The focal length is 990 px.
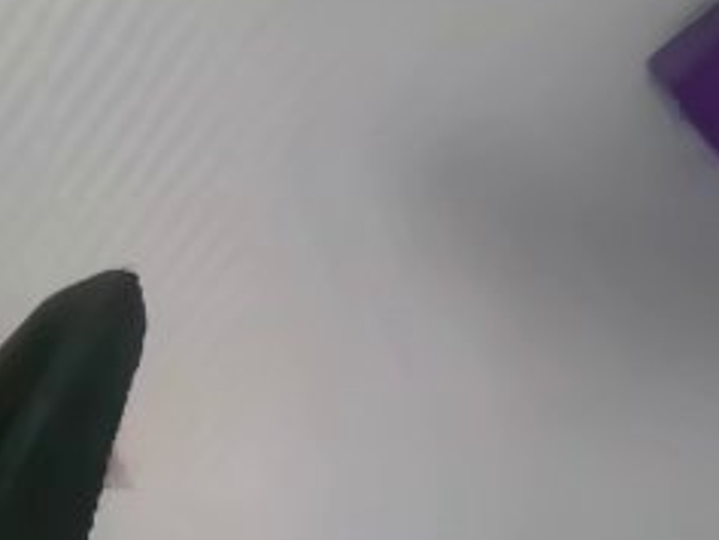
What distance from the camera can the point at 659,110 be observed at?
202mm

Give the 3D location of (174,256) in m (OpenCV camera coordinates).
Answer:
(-0.040, -0.003, 0.221)

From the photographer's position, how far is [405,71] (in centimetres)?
20.1

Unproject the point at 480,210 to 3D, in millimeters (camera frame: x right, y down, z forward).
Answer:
(26, -12, 213)

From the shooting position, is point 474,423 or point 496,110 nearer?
point 496,110

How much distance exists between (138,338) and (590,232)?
11.9cm

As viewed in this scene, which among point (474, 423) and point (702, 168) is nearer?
point (702, 168)

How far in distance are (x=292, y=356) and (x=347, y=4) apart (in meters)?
0.08

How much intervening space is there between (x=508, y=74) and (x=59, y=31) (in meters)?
0.09

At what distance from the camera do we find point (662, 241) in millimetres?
215

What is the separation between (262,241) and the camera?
21.9 cm

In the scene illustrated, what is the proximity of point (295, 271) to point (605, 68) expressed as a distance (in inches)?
3.09

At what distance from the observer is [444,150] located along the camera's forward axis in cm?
20.8

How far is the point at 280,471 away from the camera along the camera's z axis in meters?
0.24

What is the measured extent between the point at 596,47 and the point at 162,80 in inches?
3.41

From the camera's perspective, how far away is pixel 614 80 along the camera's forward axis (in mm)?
200

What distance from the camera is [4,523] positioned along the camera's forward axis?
0.292 ft

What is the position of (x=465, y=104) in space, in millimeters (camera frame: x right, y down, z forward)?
(22, -33, 203)

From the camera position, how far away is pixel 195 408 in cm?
23.8

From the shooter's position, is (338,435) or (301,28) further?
(338,435)

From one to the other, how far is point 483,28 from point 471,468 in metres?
0.11
